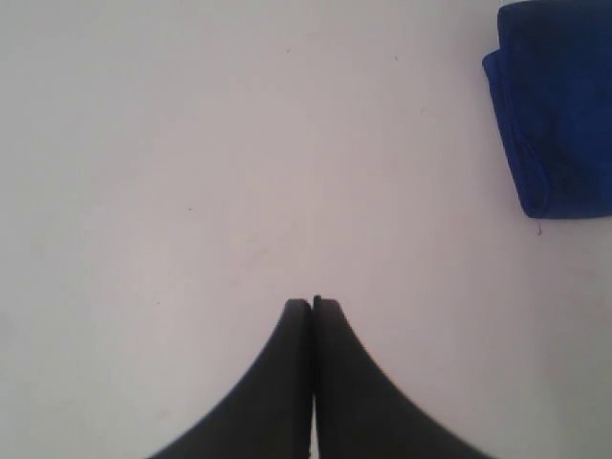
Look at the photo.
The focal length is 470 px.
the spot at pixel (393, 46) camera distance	40.5 cm
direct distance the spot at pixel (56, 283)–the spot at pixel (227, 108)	19.2 cm
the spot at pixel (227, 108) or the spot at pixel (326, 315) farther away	the spot at pixel (227, 108)
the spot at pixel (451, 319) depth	34.9 cm
